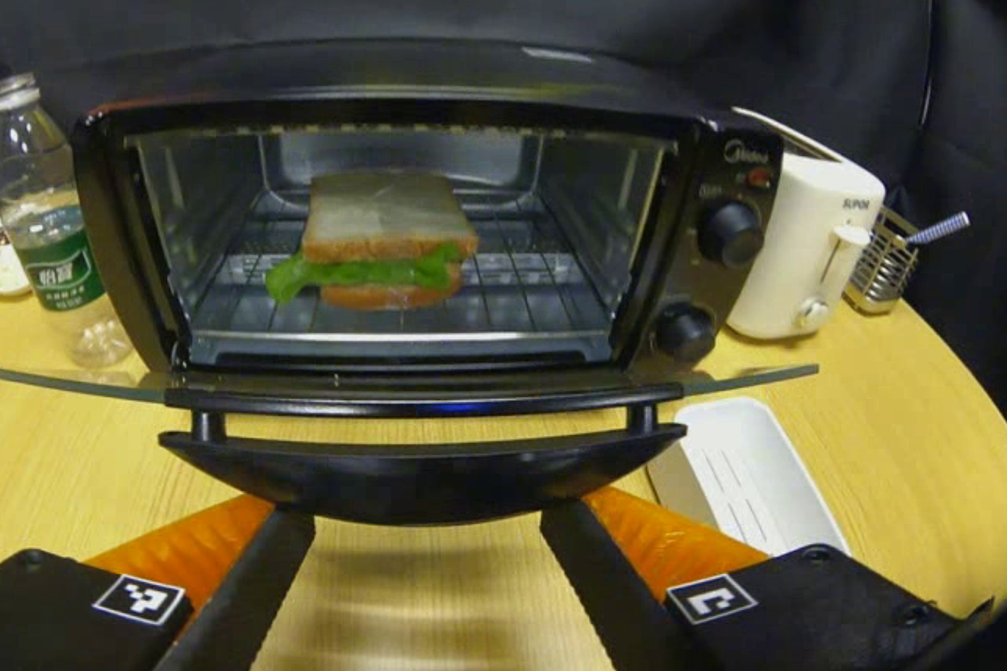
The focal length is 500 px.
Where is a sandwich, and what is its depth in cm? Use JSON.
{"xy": [383, 240], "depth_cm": 26.5}
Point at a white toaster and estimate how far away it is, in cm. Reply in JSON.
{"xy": [810, 240], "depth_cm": 26.0}
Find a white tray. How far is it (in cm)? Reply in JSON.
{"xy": [746, 473], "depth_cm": 22.1}
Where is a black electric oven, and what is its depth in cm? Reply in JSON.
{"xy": [707, 169], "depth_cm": 19.1}
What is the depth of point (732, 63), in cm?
53.7
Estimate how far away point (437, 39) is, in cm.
52.5
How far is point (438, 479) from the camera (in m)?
0.10
